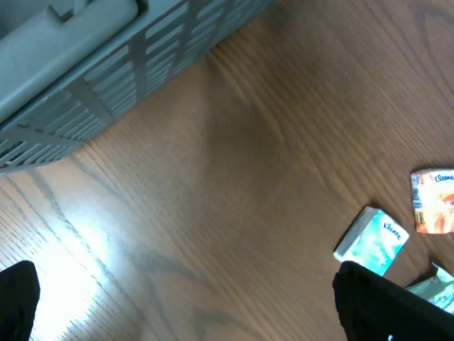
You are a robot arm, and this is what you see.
Prompt: Along the approach axis only, how far from the fingertips to the snack bag seen at column 439, row 184? In centimeters, please. Use a full sentence.
Response: The forward offset of the snack bag seen at column 439, row 184 from the gripper's fingertips along the approach axis is 24.1 centimetres.

Prompt: The snack bag seen at column 439, row 184 is on the left or the right of the end effector? Use a full sentence.
Response: In this image, the snack bag seen at column 439, row 184 sits on the gripper's right.

